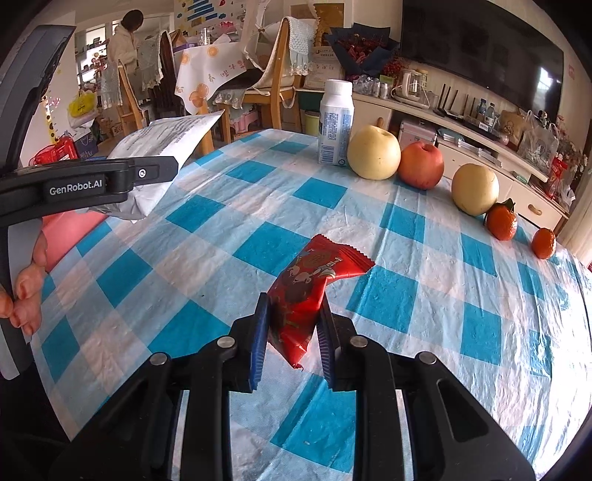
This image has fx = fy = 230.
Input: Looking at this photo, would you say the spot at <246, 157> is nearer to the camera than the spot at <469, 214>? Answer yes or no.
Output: No.
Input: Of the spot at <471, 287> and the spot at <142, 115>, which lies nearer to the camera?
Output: spot at <471, 287>
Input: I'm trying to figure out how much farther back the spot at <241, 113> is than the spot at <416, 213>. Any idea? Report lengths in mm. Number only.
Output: 1228
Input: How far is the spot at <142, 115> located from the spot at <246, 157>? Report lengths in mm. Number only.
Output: 1578
